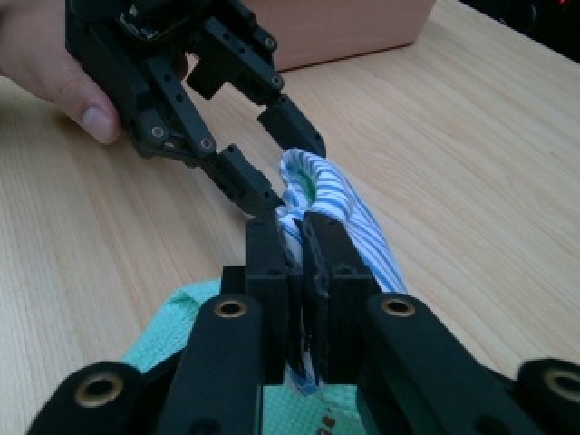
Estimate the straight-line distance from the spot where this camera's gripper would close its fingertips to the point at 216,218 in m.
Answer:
0.130

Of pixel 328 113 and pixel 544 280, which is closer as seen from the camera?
pixel 544 280

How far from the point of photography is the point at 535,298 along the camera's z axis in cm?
23.3

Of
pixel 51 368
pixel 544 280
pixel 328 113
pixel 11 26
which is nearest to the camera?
pixel 51 368

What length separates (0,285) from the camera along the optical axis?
0.184 m

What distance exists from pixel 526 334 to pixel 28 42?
0.295m

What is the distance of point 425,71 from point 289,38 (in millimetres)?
147

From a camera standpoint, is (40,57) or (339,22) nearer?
(40,57)

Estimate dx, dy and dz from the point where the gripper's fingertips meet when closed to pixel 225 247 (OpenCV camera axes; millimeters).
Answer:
(-36, 11, 109)

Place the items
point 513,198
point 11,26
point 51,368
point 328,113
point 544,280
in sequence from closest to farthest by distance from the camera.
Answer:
point 51,368 < point 11,26 < point 544,280 < point 513,198 < point 328,113

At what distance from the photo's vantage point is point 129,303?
190mm

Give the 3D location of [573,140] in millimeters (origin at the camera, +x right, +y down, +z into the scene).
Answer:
(239, -65, 351)

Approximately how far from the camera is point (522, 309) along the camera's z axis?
0.743 ft

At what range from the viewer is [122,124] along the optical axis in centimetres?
18.6

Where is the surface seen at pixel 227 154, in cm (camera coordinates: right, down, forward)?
(-3.0, -2.9, 18.3)

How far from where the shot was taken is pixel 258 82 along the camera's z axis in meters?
0.212

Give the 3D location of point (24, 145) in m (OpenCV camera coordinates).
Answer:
(-0.178, -0.048, 0.249)

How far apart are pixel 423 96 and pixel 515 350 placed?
0.234 metres

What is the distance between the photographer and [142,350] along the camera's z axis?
17.1 centimetres

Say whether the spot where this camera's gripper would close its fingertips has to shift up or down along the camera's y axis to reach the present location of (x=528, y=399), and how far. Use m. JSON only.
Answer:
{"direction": "down", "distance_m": 0.019}

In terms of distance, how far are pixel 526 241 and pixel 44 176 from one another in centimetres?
30.7

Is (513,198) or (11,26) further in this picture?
(513,198)

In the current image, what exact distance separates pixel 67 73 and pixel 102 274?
100mm

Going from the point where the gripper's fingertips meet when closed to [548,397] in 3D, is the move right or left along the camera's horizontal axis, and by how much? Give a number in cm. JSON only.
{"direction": "right", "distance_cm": 3.5}

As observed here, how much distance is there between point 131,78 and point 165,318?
11.0cm

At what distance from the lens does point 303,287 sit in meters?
0.093

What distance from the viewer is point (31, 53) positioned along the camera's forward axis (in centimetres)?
18.4
